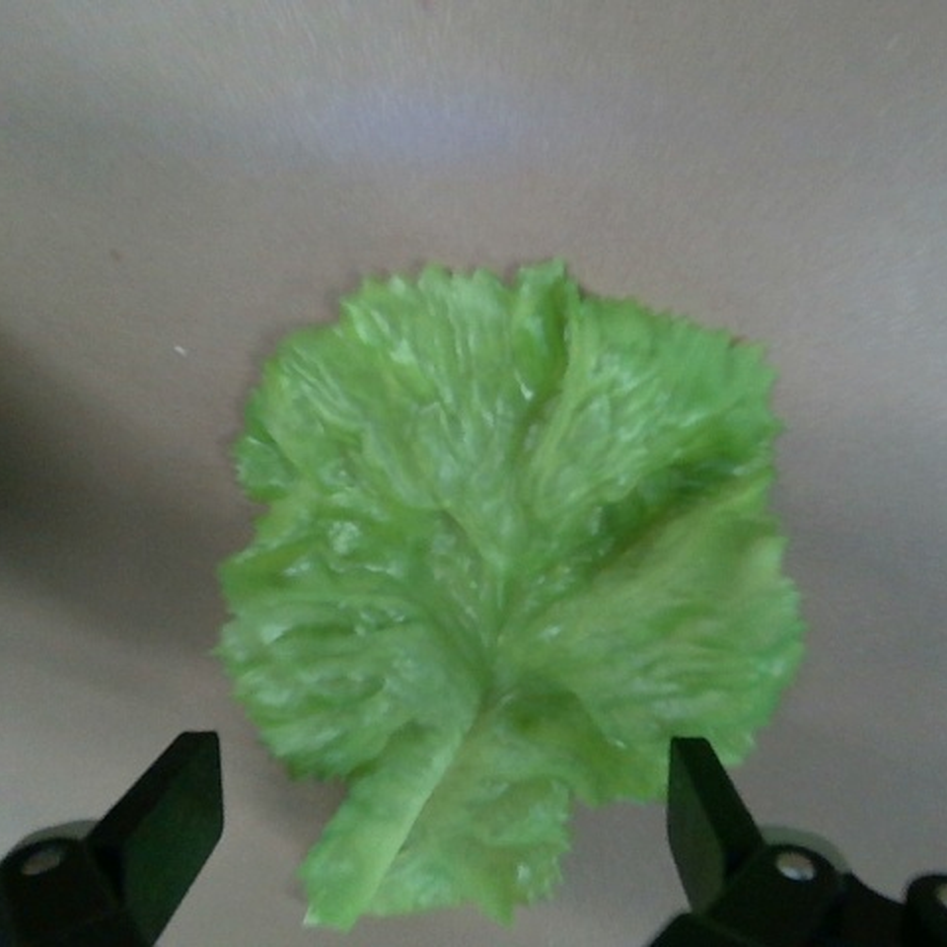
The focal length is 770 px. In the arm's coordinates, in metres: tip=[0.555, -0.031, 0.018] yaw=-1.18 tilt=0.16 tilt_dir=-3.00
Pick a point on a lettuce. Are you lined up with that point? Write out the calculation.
Lettuce: pixel (508, 581)
Going straight down, the gripper lands at: (451, 754)
Offset right in the image: about 0.012 m
Offset up in the image: about 0.039 m
Image right, in the arm's axes = (cos(yaw), sin(yaw)) = (cos(-1.18), sin(-1.18)) = (0.381, -0.925)
Image up, in the arm's axes = (-sin(yaw), cos(yaw)) = (0.925, 0.381)
Move = offset right * image right + offset up * image up = 0.012 * (0.381, -0.925) + 0.039 * (0.925, 0.381) = (0.041, 0.004) m
New position = tip + move = (0.555, -0.031) + (0.041, 0.004) = (0.596, -0.027) m
Length of the move = sqrt(0.041^2 + 0.004^2) = 0.041 m
Lined up (within 0.02 m)? 0.041 >= 0.02, so no
